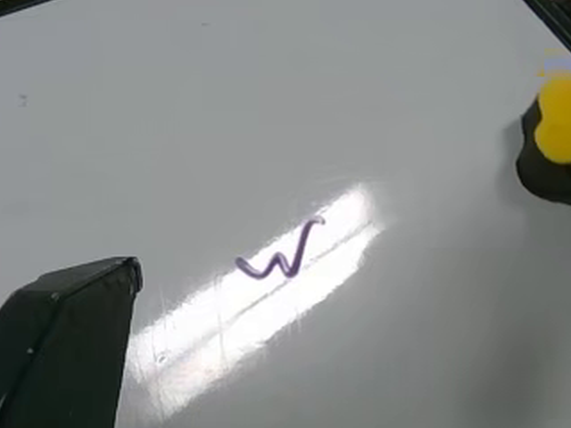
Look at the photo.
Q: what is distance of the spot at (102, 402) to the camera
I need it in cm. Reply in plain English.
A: Close to 8.8 centimetres.
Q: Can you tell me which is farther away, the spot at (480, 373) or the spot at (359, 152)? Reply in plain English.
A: The spot at (359, 152) is deeper.
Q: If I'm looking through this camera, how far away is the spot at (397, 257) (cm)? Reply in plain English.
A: About 18.8 centimetres from the camera.
